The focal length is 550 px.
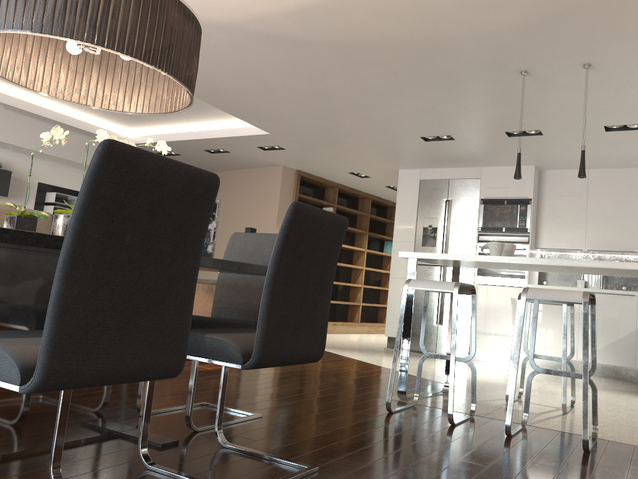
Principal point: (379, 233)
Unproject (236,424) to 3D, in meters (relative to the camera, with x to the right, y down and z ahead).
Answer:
(-0.69, 0.92, 2.65)

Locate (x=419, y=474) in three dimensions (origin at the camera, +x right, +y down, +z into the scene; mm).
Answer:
(156, 937, 2134)

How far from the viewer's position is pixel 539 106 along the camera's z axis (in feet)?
16.2

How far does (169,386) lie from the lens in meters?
3.43

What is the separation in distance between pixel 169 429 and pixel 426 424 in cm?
134

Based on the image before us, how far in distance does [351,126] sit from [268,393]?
3.40m

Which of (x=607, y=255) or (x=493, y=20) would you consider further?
(x=607, y=255)

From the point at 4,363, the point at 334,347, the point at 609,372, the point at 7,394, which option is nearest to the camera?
the point at 4,363

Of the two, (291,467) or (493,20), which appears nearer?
(291,467)

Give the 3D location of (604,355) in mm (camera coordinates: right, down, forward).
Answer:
(2566, 1379, 6245)

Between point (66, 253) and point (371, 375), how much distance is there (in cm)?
379

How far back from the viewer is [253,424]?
2675 mm

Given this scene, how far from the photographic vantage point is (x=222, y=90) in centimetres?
526

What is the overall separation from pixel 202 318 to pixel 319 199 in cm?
624

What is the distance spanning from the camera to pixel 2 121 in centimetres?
655

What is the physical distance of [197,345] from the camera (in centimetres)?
188

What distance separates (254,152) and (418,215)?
2.44 m

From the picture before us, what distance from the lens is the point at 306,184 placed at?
29.5 ft

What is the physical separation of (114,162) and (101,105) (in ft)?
4.96

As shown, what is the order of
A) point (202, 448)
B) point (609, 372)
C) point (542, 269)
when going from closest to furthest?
point (202, 448), point (542, 269), point (609, 372)

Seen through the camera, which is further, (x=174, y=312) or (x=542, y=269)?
(x=542, y=269)

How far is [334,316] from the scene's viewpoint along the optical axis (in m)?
9.55

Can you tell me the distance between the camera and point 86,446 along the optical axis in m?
2.11
